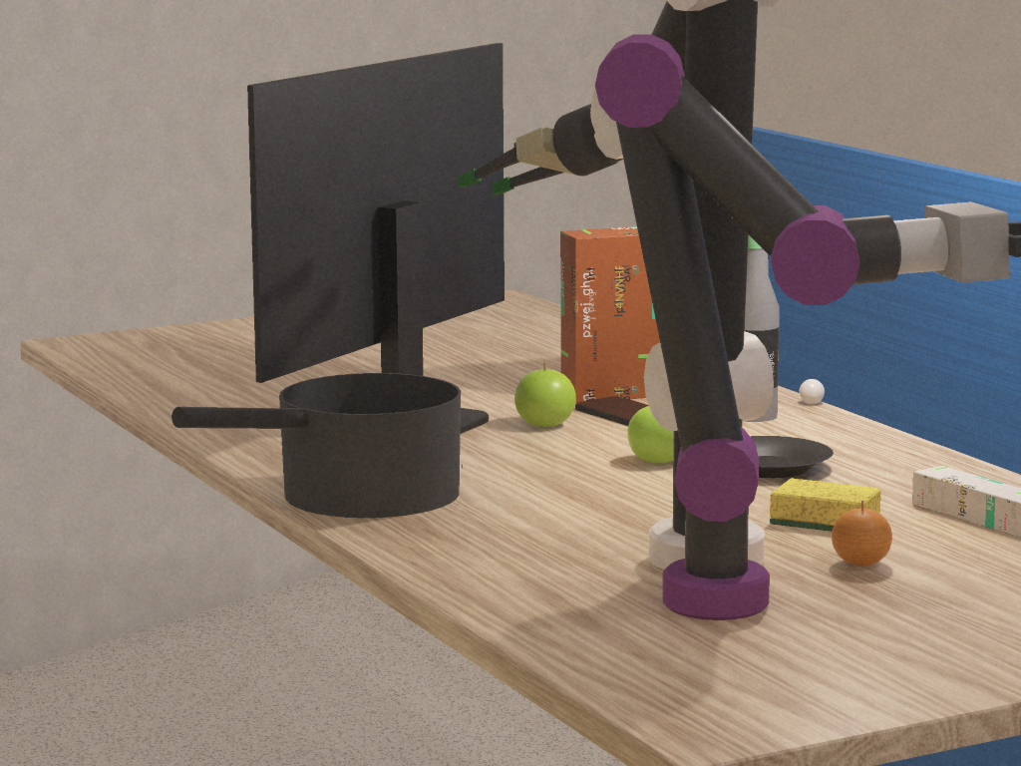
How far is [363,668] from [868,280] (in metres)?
2.963

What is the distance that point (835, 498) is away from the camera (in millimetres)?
2679

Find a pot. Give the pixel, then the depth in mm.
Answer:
(358, 446), 2721 mm

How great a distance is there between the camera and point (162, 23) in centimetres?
514.7

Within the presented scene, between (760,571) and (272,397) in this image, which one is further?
(272,397)

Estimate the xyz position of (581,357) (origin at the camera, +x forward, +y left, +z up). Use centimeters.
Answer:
(323.6, -9.0, 3.2)

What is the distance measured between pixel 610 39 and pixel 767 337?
3.159 metres

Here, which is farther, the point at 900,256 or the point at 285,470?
the point at 285,470

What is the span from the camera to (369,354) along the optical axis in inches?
139.28

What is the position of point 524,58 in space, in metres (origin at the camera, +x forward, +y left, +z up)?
(5.969, -0.034, 0.759)

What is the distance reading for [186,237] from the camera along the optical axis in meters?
5.281

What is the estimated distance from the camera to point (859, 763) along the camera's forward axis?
2.109m

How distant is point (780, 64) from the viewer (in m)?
6.116

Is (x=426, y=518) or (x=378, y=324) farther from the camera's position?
(x=378, y=324)

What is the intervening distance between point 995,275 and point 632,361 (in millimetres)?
1036

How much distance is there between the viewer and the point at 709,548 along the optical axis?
2.400 m

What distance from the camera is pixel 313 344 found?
2942mm

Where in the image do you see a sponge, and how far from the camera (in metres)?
(819, 503), 2.680 metres

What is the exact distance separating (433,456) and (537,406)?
1.183 ft
